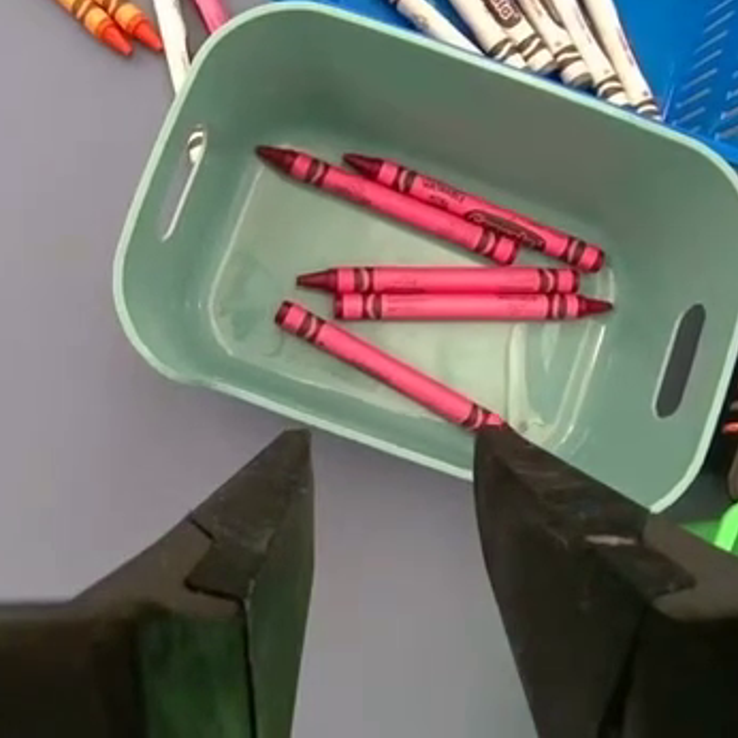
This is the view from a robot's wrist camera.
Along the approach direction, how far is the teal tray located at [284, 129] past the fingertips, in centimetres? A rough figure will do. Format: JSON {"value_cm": 14}
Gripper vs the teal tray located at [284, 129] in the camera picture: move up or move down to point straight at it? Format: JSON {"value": "up"}
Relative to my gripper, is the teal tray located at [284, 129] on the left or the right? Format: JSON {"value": "left"}
